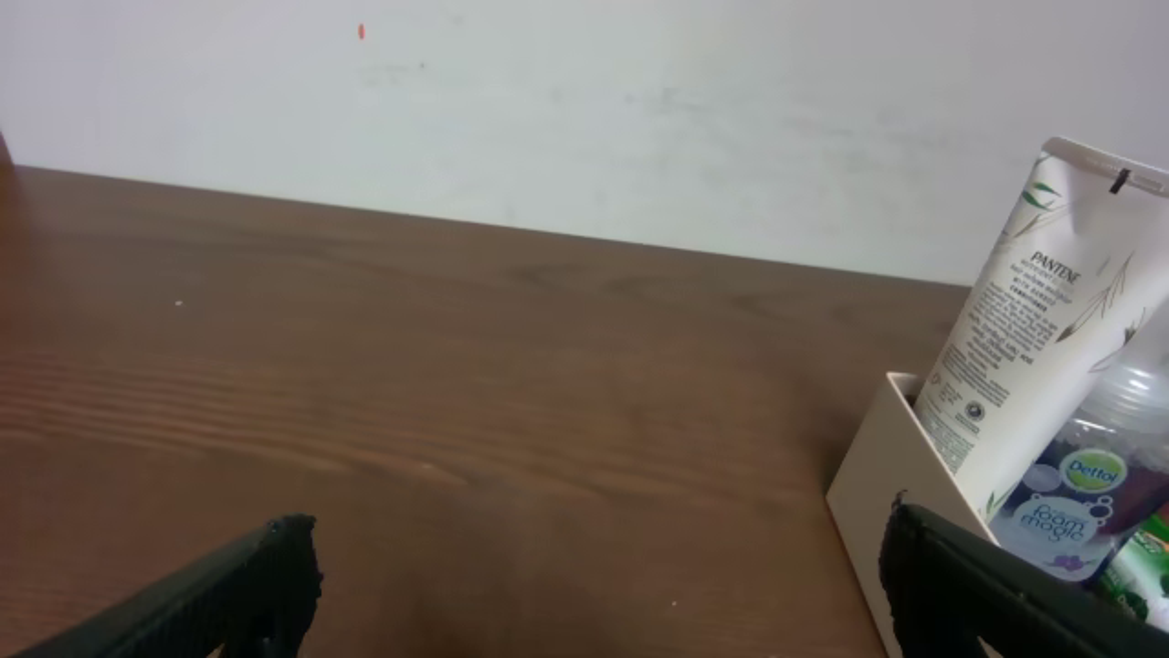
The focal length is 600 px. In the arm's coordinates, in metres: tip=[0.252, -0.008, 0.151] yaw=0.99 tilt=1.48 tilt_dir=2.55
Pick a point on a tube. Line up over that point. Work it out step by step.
Tube: at (1042, 309)
Going straight down, the gripper lands: below the image
Gap right in the image: about 0.177 m
Gap up in the image: about 0.134 m
Image right, in the arm's axes = (cos(yaw), sin(yaw)) = (cos(0.99), sin(0.99)) = (0.549, 0.836)
Image up, in the arm's axes = (-sin(yaw), cos(yaw)) = (-0.836, 0.549)
Move = gap right * image right + gap up * image up = 0.177 * (0.549, 0.836) + 0.134 * (-0.836, 0.549) = (-0.015, 0.222) m
New position = tip + move = (0.252, -0.008) + (-0.015, 0.222) = (0.237, 0.214) m
Length of the move = sqrt((-0.015)^2 + 0.222^2) = 0.223 m
Already lined up (within 0.02 m)? 0.223 >= 0.02, so no
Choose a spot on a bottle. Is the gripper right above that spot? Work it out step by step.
Bottle: at (1096, 476)
Going straight down, the gripper lands: below the image
Gap right in the image: about 0.242 m
Gap up in the image: about 0.128 m
Image right, in the arm's axes = (cos(yaw), sin(yaw)) = (cos(0.99), sin(0.99)) = (0.549, 0.836)
Image up, in the arm's axes = (-sin(yaw), cos(yaw)) = (-0.836, 0.549)
Move = gap right * image right + gap up * image up = 0.242 * (0.549, 0.836) + 0.128 * (-0.836, 0.549) = (0.026, 0.273) m
New position = tip + move = (0.252, -0.008) + (0.026, 0.273) = (0.278, 0.265) m
Length of the move = sqrt(0.026^2 + 0.273^2) = 0.274 m
Lined up (within 0.02 m)? 0.274 >= 0.02, so no
